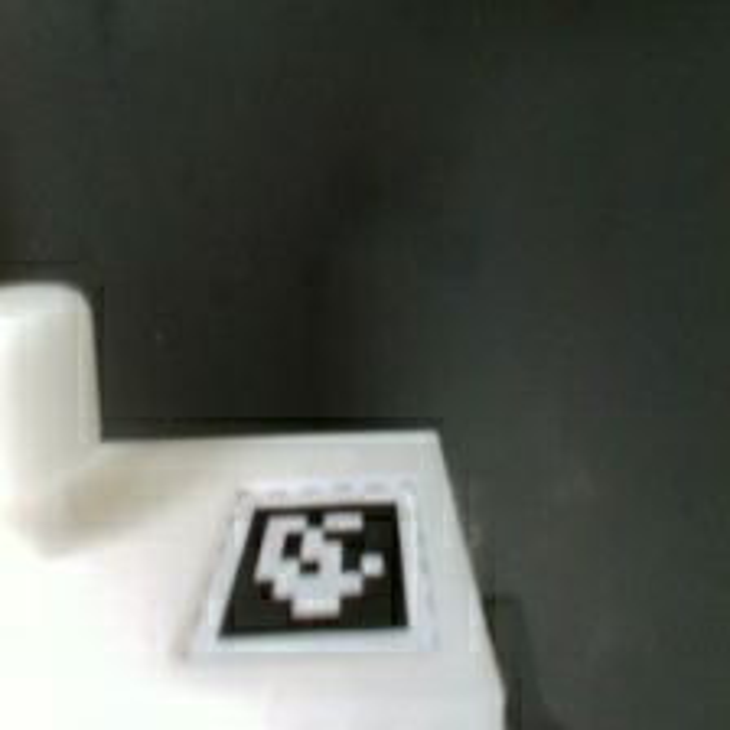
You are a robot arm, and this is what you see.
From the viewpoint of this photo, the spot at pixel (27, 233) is 5.0 inches away.
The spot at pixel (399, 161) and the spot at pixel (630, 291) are 2.4 inches apart.
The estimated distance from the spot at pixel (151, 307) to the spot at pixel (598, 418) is 4.6 inches.
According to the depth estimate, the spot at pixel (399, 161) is 4.8 inches from the camera.
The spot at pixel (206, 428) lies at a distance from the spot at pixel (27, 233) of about 2.0 inches.
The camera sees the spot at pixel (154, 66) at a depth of 4.7 inches.
